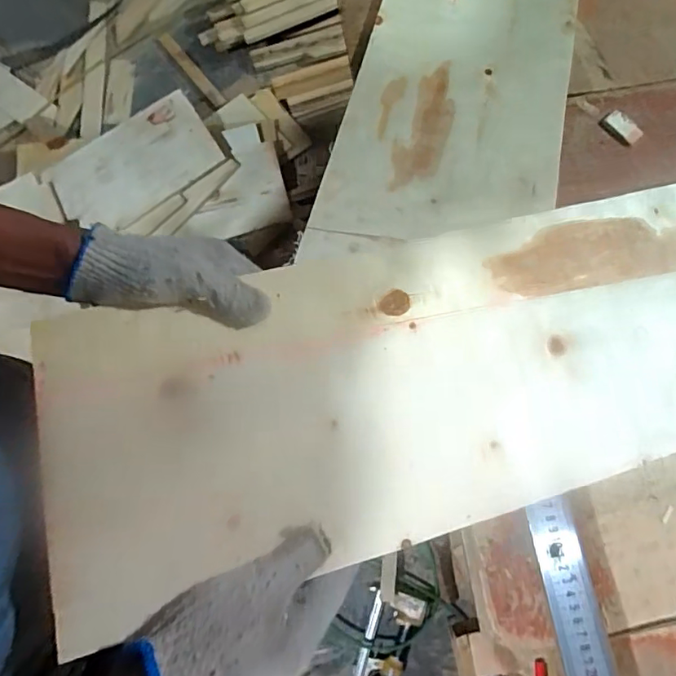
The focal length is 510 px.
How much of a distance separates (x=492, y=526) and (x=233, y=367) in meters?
0.29

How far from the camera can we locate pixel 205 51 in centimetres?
147.7

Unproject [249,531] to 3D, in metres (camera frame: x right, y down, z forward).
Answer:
(-0.059, 0.133, 0.382)

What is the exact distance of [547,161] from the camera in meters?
0.52

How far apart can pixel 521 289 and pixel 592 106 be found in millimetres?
295

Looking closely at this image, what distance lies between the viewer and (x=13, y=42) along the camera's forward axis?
1.45 metres

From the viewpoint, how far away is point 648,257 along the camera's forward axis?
467mm

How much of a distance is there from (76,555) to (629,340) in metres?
0.46

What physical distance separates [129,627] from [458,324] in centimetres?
31.1

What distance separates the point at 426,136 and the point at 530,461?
36.3 centimetres

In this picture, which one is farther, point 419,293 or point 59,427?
point 419,293

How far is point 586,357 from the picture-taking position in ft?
1.44

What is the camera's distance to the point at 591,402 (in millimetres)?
434

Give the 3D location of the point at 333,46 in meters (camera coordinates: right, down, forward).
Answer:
(-0.011, -0.840, 1.405)

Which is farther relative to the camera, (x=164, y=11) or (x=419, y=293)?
(x=164, y=11)

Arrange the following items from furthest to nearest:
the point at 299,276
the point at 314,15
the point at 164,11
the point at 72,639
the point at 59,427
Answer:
the point at 164,11 → the point at 314,15 → the point at 299,276 → the point at 59,427 → the point at 72,639

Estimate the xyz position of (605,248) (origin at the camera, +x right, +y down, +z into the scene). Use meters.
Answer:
(0.264, -0.089, 0.466)

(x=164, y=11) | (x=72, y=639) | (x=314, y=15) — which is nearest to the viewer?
(x=72, y=639)

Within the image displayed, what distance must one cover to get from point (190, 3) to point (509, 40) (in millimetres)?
1319

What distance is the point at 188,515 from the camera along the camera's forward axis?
0.38 m

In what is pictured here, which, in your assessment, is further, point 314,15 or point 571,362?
point 314,15

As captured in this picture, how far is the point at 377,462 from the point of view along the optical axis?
1.316 feet

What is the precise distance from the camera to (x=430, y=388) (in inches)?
16.59
